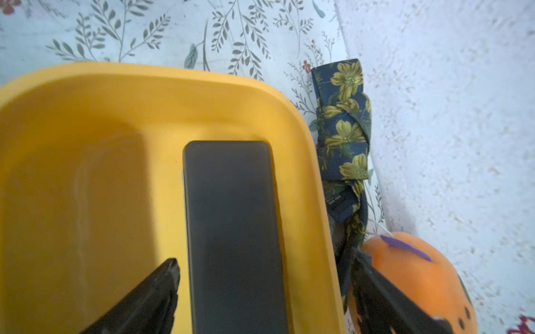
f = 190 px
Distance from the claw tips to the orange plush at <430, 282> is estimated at 14.8 cm.
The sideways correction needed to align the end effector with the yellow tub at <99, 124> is 10.3 cm left.
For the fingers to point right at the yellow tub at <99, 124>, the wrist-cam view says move up.
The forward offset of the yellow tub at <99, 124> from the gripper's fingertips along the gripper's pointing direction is 4.9 cm.
